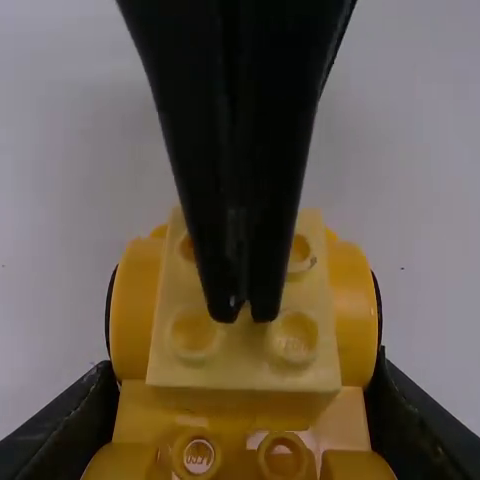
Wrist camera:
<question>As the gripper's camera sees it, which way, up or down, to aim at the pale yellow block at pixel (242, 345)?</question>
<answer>up</answer>
